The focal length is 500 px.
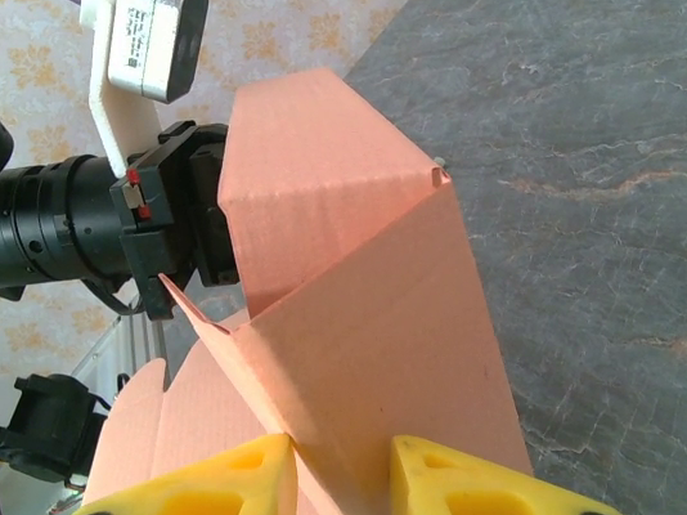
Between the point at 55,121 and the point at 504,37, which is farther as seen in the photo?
the point at 55,121

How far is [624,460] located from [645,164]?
0.598 ft

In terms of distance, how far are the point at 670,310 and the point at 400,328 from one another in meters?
0.235

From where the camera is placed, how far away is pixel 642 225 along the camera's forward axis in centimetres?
29.7

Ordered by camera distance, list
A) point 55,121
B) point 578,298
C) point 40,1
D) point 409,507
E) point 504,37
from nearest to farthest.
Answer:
point 409,507 → point 578,298 → point 504,37 → point 40,1 → point 55,121

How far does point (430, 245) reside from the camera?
3.75 inches

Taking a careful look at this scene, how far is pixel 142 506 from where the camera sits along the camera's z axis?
65 mm

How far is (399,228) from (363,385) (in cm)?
2.9

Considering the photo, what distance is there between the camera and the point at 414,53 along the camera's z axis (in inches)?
22.96

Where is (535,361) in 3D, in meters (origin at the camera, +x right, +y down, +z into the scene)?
(0.116, 0.062, 0.300)

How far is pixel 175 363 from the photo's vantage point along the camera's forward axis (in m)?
0.601

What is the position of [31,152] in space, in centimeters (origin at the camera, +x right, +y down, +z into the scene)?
(-40.4, -13.6, 65.0)

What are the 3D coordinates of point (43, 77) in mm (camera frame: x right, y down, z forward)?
(-370, -221, 620)

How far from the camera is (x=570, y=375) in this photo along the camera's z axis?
0.281m

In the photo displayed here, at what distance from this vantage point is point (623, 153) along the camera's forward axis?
1.083 ft

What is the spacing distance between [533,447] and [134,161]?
0.821 feet

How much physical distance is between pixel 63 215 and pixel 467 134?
339 millimetres

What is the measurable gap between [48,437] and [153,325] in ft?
0.841

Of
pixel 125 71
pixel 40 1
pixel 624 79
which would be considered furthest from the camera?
pixel 40 1

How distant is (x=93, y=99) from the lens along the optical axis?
0.650 feet

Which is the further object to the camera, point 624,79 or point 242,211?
point 624,79

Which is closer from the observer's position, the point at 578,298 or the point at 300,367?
the point at 300,367

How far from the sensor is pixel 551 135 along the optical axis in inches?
14.95
